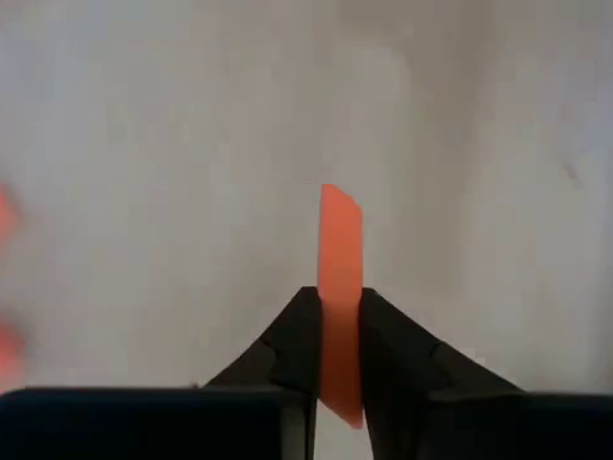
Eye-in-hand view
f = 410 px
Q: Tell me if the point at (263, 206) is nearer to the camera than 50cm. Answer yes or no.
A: Yes
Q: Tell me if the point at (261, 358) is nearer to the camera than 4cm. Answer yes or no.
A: No
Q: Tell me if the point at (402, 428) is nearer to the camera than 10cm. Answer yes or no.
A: Yes
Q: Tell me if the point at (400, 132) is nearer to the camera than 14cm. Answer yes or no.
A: No
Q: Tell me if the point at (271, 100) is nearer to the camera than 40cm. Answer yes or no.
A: Yes
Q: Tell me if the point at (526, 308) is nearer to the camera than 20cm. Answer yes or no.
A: No
